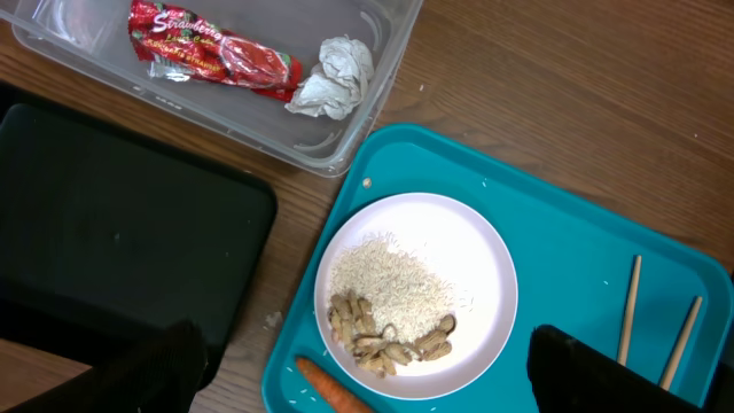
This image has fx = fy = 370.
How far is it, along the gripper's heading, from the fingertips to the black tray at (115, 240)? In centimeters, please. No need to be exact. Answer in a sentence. Only counting the approach direction, the black tray at (115, 240) is forward of the fingertip plane by 21cm.
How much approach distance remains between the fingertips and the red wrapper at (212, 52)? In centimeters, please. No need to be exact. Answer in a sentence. In the pointing direction, the distance still to close between the jaws and the red wrapper at (212, 52) is 27cm.
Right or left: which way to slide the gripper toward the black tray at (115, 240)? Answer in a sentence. The black tray at (115, 240) lies to the gripper's left.
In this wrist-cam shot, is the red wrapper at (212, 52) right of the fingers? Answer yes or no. No.
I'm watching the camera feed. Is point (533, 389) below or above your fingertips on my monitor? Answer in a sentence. Point (533, 389) appears below the fingertips in the frame.
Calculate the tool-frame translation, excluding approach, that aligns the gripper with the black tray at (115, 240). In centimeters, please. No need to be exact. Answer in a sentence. The sideways and vertical offset from the gripper's axis to the black tray at (115, 240) is 23cm left and 10cm down.
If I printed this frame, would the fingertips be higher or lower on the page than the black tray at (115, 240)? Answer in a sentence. In the frame, the fingertips appear lower than the black tray at (115, 240).
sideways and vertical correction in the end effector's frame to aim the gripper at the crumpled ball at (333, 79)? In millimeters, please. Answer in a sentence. To center the crumpled ball at (333, 79) on the tool axis, the gripper moves 29mm left and 32mm up.
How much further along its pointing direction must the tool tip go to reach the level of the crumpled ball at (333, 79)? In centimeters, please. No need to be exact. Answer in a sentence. In the gripper's forward direction, the gap from the tips to the crumpled ball at (333, 79) measures 25cm.
